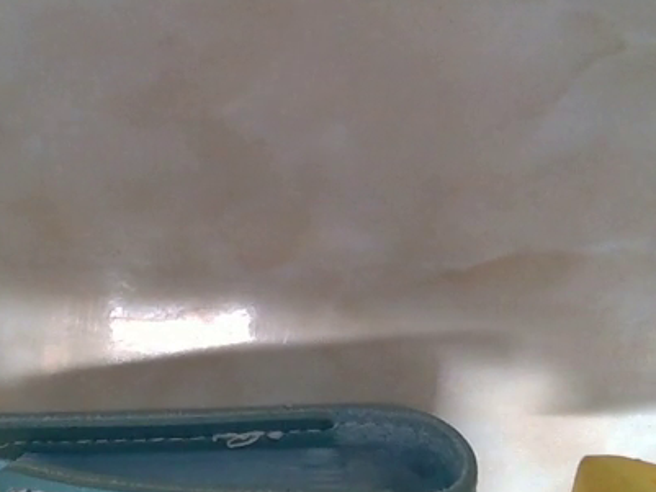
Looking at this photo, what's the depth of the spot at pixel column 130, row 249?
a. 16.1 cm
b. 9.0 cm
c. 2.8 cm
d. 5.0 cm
b
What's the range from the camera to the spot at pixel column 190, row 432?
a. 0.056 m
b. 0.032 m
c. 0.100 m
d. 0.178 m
c
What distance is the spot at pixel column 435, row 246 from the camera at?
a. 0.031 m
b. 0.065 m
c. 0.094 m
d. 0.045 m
c
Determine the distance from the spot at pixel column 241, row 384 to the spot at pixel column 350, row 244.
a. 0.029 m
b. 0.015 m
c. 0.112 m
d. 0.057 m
a
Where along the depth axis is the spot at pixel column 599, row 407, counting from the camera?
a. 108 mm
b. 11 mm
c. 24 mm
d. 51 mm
a
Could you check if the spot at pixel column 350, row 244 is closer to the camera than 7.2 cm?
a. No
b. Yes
a
